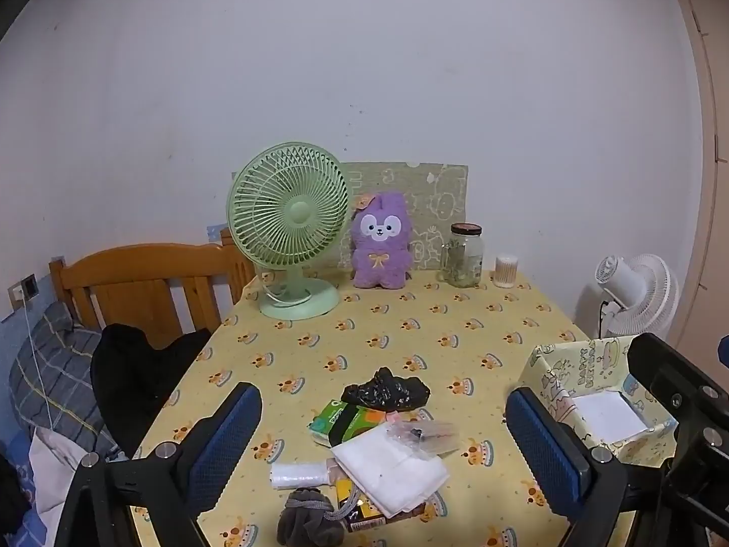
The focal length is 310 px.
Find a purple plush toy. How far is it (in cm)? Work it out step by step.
Position in the image: (380, 227)
Opposite edges: (353, 240), (408, 240)
Size in pixels = 408 - 353 = 55 px
True size ≈ 12.4 cm
Distance from the camera = focal length × true size / size in pixels = 310 × 12.4 / 55 = 69.9 cm
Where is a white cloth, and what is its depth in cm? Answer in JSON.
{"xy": [394, 474], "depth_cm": 22.9}
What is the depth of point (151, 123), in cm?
57.1
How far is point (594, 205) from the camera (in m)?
0.737
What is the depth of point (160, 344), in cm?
82.4
